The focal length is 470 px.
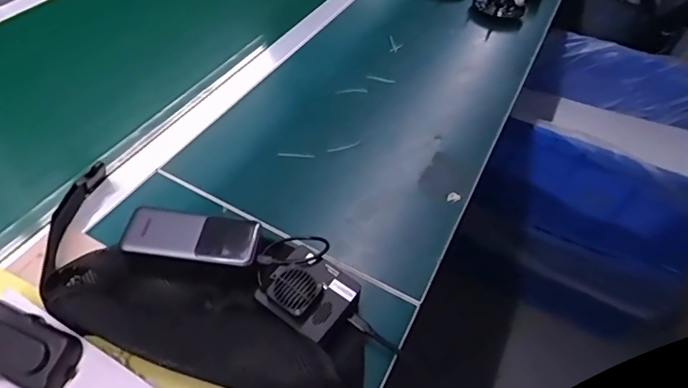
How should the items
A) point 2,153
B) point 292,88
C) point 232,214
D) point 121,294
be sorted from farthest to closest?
point 2,153 > point 292,88 > point 232,214 > point 121,294

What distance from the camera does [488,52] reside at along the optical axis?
82.6 centimetres

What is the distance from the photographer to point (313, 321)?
43.0cm

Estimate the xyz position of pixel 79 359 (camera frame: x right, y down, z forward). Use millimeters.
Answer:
(-231, 145, 416)

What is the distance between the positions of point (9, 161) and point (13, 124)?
0.08 m

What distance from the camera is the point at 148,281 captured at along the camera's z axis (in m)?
0.46

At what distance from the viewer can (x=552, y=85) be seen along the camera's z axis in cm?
132.2

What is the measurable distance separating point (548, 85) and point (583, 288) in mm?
557

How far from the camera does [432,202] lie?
0.59 m

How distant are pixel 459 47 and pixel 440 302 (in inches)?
29.43

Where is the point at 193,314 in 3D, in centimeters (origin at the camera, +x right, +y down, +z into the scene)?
(-13.8, 11.0, 43.3)

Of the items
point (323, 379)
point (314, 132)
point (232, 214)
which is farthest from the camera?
point (314, 132)

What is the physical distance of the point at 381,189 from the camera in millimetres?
596

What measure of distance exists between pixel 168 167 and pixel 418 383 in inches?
40.84

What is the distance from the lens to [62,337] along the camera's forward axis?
406mm

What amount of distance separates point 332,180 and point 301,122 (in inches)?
4.61

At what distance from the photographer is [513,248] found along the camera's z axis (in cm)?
120.4

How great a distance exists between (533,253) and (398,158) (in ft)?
2.35

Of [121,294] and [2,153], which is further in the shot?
[2,153]

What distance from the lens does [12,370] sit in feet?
1.29

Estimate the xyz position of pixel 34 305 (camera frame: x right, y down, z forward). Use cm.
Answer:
(-28.4, 10.2, 43.2)

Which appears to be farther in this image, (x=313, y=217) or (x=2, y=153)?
(x=2, y=153)
